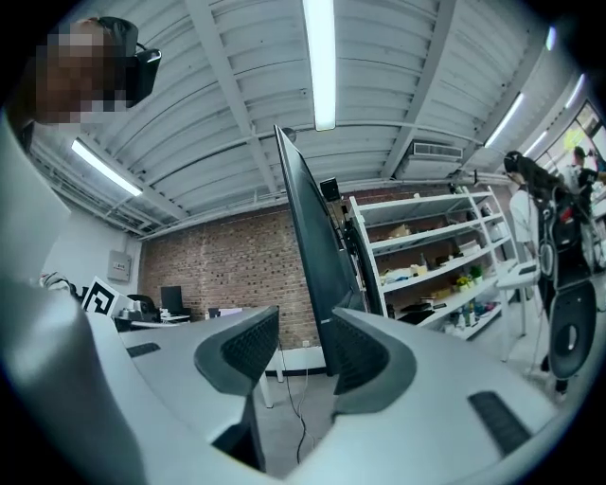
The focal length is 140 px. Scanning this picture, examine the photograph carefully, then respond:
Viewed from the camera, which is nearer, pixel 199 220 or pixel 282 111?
pixel 282 111

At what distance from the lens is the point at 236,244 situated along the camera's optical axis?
7.038ft

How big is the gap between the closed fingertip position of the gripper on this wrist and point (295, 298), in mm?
1858

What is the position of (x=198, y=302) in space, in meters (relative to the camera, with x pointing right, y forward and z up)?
(-1.718, 1.910, -1.033)

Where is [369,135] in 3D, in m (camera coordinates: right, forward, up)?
(0.919, 1.619, 1.439)

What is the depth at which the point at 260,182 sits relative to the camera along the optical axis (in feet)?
7.351

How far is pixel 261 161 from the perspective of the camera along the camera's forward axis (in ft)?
5.484

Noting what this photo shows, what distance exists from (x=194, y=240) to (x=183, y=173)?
3.901 feet

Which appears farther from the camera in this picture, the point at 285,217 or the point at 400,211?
the point at 285,217

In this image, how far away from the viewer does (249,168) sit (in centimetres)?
190.9

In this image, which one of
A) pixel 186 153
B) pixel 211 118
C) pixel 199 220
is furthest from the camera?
pixel 199 220

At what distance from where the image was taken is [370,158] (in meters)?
2.017

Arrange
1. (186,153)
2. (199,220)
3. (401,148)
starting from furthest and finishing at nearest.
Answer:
1. (199,220)
2. (401,148)
3. (186,153)

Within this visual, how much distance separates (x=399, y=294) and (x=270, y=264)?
71.85 inches

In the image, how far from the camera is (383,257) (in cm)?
185.5

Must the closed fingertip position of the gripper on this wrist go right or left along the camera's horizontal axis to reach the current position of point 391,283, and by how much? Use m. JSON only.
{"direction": "right", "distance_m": 0.904}

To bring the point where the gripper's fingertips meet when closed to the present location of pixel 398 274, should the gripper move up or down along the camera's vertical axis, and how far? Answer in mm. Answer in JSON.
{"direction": "down", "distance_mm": 315}

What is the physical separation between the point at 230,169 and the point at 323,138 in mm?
1378

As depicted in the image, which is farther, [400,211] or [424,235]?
[400,211]

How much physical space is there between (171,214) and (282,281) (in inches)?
96.62

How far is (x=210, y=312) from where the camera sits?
168.4 cm

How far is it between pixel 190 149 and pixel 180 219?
1.611 metres

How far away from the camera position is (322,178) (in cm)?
237.2

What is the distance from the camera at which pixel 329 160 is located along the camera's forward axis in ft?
6.584

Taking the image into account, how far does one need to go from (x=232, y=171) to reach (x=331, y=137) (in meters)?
1.504

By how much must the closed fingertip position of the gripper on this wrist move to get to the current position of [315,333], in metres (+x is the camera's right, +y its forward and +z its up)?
(0.165, 1.533, -1.164)

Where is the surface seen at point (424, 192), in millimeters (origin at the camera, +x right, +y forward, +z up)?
(2253, 2113, 871)
